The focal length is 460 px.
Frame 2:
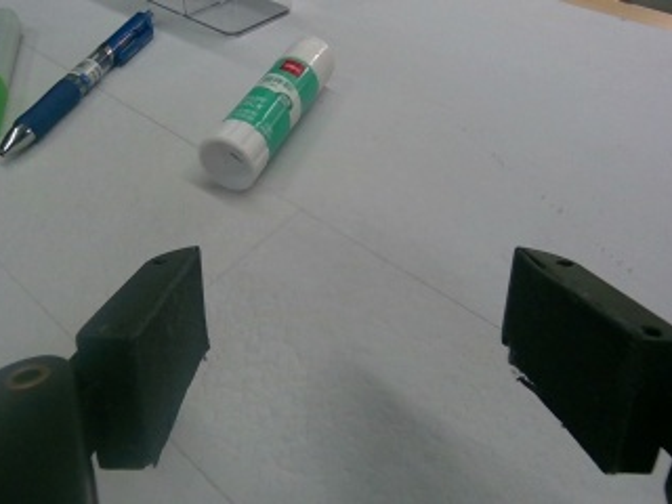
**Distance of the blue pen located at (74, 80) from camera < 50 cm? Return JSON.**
{"answer": true}

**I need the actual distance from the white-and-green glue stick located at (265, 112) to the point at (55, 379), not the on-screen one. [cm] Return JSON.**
{"answer_cm": 14.6}

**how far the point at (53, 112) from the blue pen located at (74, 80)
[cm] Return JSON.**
{"answer_cm": 2.5}

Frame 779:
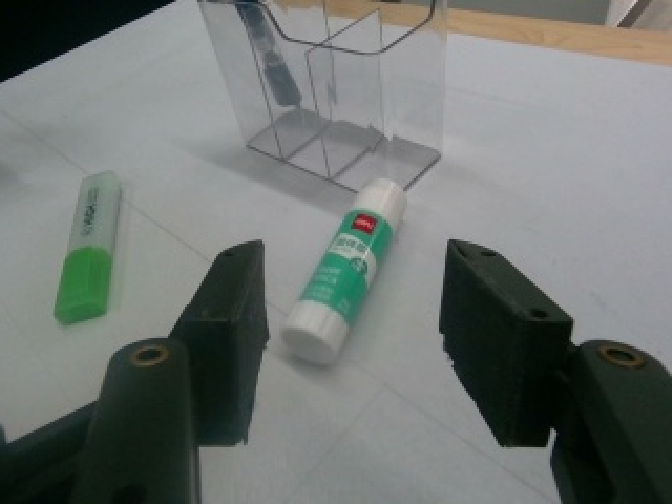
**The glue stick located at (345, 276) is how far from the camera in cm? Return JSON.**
{"answer_cm": 19.3}

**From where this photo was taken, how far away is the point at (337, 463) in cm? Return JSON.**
{"answer_cm": 16.4}

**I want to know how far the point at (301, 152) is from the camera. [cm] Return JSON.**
{"answer_cm": 27.9}

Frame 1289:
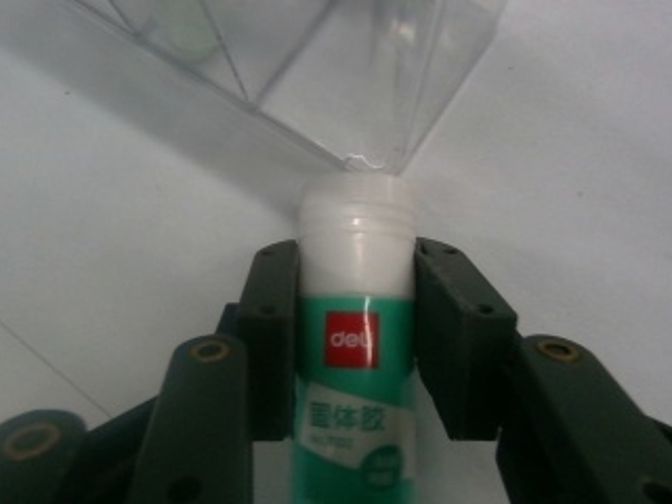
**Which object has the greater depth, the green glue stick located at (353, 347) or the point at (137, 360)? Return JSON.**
{"answer": "point at (137, 360)"}

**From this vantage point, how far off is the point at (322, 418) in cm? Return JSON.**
{"answer_cm": 7.5}

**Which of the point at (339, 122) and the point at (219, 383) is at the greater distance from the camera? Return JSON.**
{"answer": "point at (339, 122)"}

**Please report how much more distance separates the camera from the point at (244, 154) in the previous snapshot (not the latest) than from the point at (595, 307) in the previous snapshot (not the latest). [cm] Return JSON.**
{"answer_cm": 11.9}

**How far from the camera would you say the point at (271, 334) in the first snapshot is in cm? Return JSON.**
{"answer_cm": 14.7}

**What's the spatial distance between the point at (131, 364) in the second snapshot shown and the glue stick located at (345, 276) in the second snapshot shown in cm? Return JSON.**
{"answer_cm": 13.4}

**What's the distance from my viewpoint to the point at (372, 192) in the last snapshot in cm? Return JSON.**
{"answer_cm": 8.3}

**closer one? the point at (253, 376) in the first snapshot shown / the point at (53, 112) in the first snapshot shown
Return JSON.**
{"answer": "point at (253, 376) in the first snapshot shown"}

